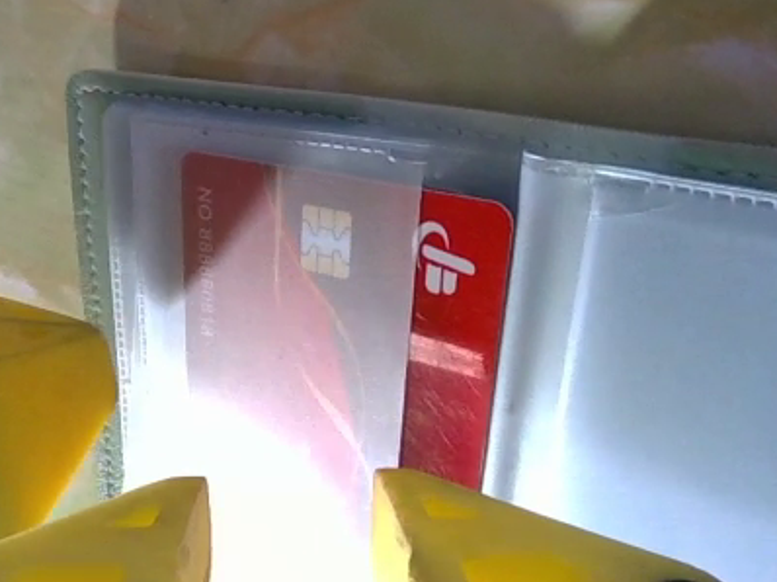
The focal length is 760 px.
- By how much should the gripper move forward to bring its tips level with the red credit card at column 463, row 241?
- 2.5 cm
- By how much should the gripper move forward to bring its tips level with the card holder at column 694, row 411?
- 0.6 cm
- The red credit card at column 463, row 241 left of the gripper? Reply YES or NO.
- NO
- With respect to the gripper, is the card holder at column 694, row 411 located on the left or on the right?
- right
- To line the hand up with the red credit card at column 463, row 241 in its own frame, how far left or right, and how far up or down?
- right: 2.4 cm, up: 2.4 cm
